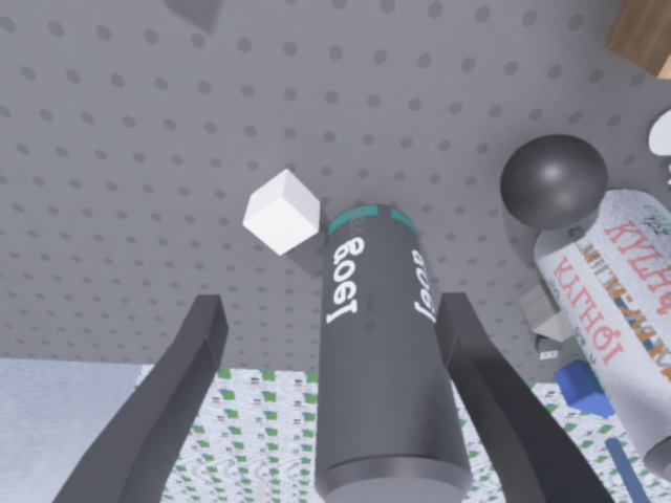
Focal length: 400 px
1. Camera-wise, the can at (383,371) or the ball at (554,181), which is closer?
the can
2. Camera-wise, the plug at (547,347) or the block at (283,213), which is closer?
the block
3. Camera-wise, the surface at (257,52) or the surface at (504,161), which is closer?
the surface at (257,52)
4. Camera-wise, the surface at (299,167) or the surface at (388,40), which is closer?
the surface at (388,40)
5. What depth would a depth sensor at the camera report for the surface at (525,223), in centimeters?
18.0 centimeters
6. Tell me how far into the scene the surface at (476,161) sits, measured from the camera. In centimeters, please.
19.6 centimeters
